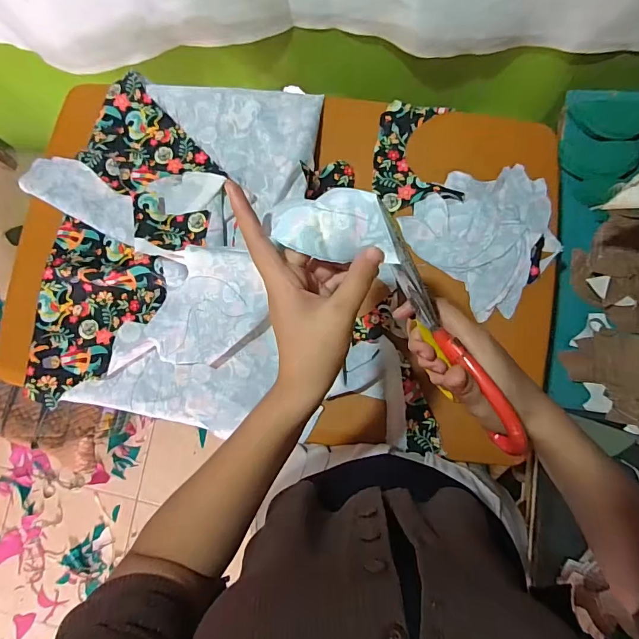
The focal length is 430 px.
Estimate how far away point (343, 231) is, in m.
0.280
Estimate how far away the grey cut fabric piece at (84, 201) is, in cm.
61.9
